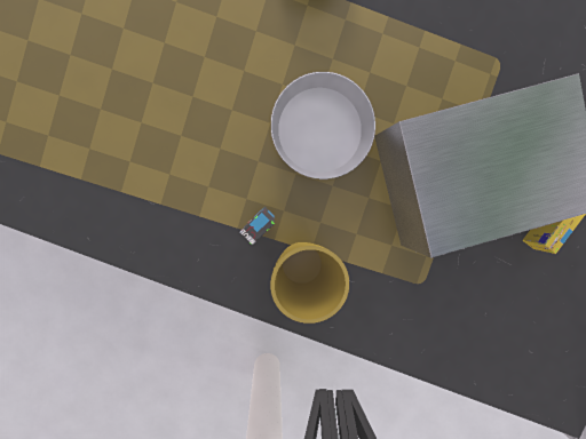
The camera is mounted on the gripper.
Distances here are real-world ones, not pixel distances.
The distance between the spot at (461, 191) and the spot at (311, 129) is 182 mm.
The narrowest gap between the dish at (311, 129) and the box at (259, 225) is 55 mm.
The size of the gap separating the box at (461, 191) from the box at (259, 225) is 147 mm.
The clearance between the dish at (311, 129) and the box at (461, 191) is 9 mm.
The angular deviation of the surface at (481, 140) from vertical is 90 degrees.
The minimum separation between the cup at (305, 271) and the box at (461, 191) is 92 mm.
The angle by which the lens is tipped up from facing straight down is 6 degrees.
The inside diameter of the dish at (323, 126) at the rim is 118 mm.
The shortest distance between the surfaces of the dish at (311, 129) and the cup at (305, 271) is 75 mm.
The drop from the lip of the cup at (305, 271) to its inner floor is 93 mm.
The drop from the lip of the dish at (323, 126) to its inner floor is 27 mm.
